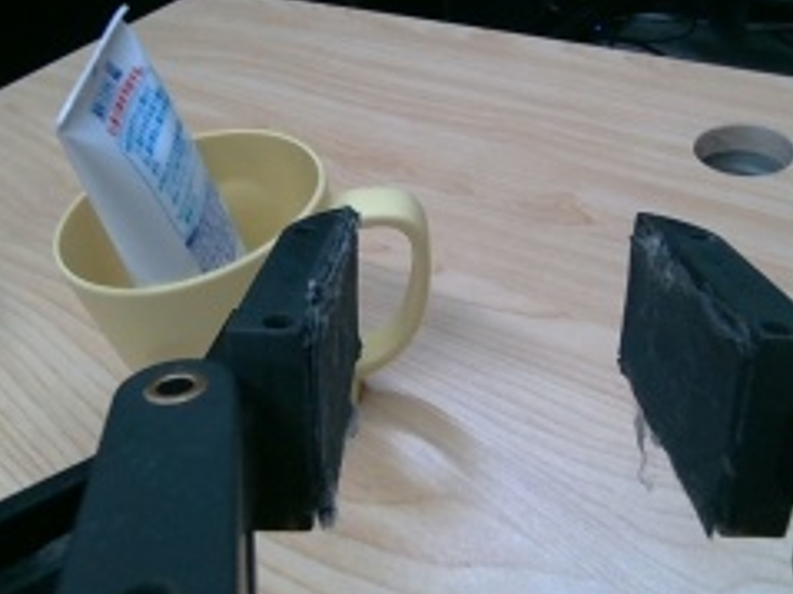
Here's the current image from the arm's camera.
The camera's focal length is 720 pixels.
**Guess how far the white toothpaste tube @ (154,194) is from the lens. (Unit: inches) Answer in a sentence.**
The distance between the lens and the white toothpaste tube @ (154,194) is 7.3 inches.

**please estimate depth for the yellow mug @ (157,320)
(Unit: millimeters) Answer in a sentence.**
In this image, the depth of the yellow mug @ (157,320) is roughly 204 millimeters.

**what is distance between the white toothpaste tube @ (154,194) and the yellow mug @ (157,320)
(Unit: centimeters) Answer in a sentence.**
The real-world distance between the white toothpaste tube @ (154,194) and the yellow mug @ (157,320) is approximately 4.0 centimeters.

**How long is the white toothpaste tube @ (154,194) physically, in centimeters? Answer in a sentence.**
Lengthwise, the white toothpaste tube @ (154,194) comes in at around 6.0 centimeters.

